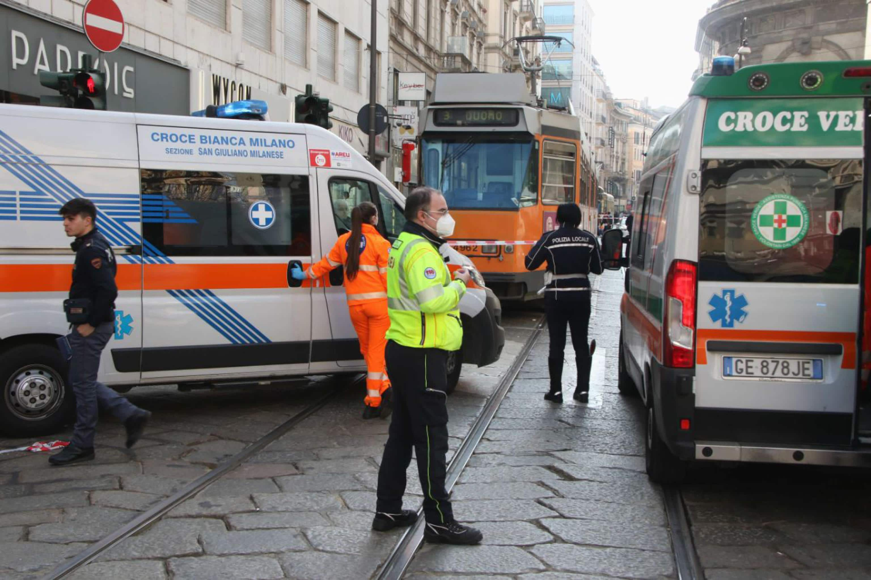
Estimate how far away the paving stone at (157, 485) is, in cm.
536.7
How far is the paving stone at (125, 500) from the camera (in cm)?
506.2
